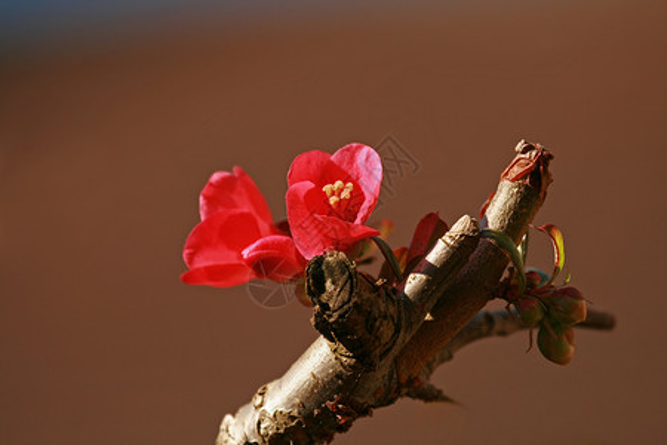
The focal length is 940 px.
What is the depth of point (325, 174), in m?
0.246
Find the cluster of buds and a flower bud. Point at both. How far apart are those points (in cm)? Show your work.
Cluster of buds: at (552, 316), depth ≈ 24.6 cm
Flower bud: at (556, 343), depth ≈ 24.7 cm
Gap in the image plane ≈ 0.7 cm
Depth gap = 24.7 - 24.6 = 0.1 cm
Distance = sqrt(gap in the image plane^2 + depth gap^2) = sqrt(0.7^2 + 0.1^2) = 0.7 cm
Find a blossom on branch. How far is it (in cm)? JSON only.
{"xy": [237, 238], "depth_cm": 25.9}
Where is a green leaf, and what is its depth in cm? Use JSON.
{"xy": [510, 252], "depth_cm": 23.4}
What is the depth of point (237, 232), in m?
0.259
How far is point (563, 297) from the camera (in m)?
0.244
